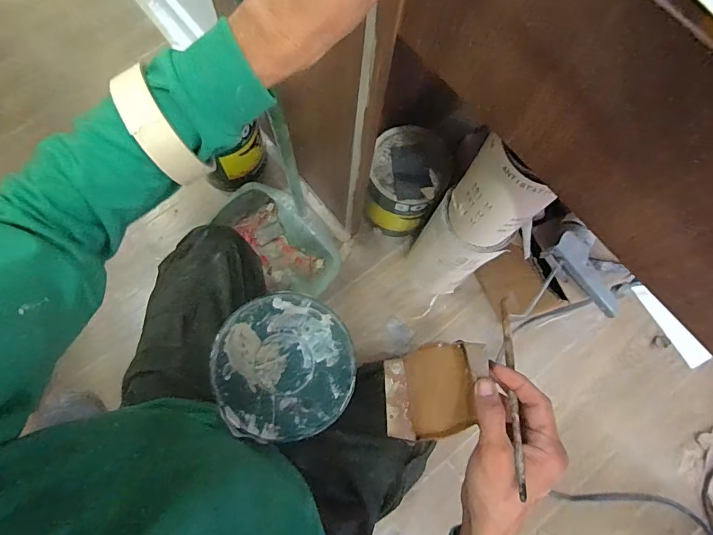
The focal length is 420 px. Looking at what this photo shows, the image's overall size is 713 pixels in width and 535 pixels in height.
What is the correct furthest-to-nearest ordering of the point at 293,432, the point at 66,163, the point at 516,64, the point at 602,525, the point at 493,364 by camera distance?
the point at 602,525 > the point at 293,432 > the point at 493,364 > the point at 516,64 > the point at 66,163

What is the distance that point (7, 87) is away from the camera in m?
1.069

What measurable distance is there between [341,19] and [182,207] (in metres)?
0.800

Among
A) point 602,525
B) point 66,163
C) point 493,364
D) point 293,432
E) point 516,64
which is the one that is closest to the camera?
point 66,163

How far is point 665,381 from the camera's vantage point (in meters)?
0.918

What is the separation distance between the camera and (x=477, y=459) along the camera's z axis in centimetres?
34.8

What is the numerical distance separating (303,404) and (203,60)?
371 mm

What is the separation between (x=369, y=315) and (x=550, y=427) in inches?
24.52

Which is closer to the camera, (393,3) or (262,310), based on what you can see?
(393,3)

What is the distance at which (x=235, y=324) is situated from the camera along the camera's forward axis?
0.508 meters

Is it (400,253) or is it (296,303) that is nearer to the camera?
(296,303)

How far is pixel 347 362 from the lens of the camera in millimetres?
509

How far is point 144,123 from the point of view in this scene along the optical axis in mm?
275

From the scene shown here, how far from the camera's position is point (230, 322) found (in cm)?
50.7

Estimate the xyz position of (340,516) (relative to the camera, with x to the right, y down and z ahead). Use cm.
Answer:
(-2.4, 34.3, 58.3)

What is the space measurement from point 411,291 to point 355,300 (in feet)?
0.423

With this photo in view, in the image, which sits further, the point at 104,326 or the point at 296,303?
the point at 104,326

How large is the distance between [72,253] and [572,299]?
69.2cm

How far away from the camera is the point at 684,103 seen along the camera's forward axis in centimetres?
26.1

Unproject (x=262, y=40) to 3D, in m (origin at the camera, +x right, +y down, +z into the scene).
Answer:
(-0.061, -0.144, 0.268)

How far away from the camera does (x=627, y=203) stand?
334 millimetres

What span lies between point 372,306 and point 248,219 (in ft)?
1.146

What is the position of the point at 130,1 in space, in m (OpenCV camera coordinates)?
(-0.626, -0.732, 1.141)
